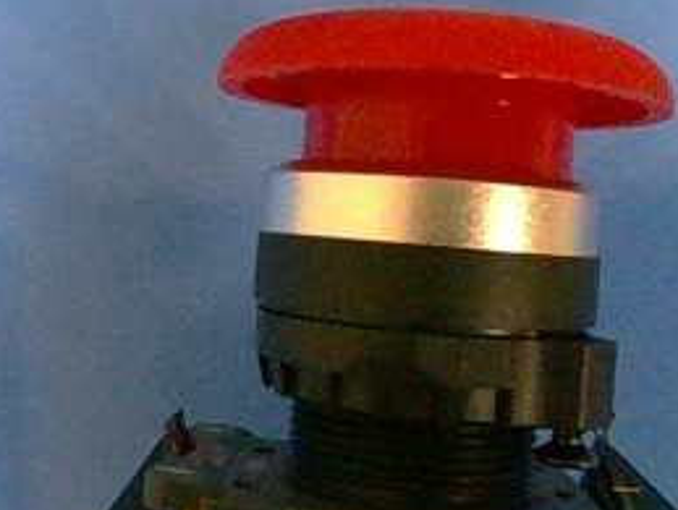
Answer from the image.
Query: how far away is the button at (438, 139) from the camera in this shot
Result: I'd estimate 7.9 centimeters.
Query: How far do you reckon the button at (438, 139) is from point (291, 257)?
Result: 1.5 centimeters
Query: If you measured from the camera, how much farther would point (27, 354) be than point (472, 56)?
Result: Just about 5.4 centimeters.
